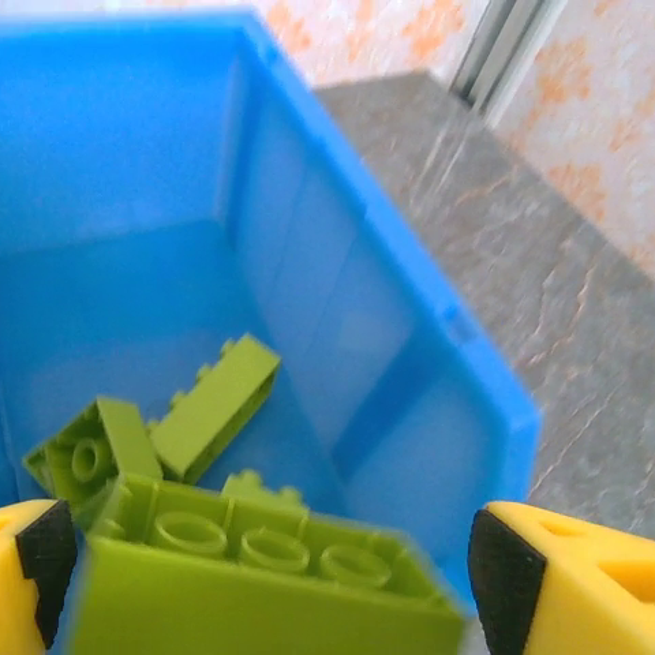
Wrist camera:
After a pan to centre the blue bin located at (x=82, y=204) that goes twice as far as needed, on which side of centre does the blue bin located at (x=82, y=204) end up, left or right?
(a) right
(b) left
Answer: (a) right
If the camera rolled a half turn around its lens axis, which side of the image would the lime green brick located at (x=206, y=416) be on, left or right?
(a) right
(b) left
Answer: (a) right
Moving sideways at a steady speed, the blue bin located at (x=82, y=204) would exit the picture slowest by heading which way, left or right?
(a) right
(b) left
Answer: (a) right
